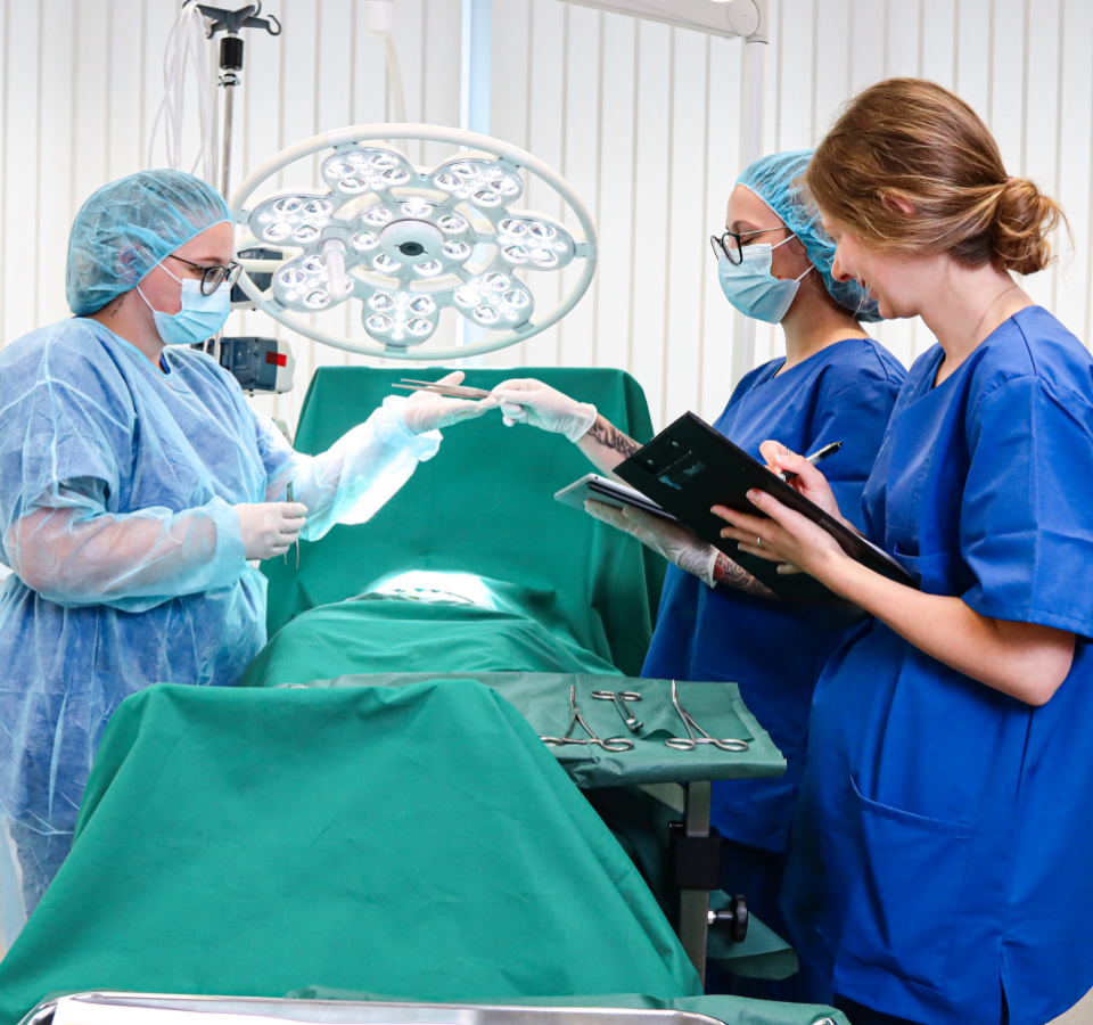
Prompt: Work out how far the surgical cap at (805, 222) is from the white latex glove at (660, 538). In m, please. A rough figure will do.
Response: 0.4 m

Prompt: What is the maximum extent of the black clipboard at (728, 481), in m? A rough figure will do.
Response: 0.3 m

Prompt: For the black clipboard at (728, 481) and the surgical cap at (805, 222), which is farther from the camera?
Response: the surgical cap

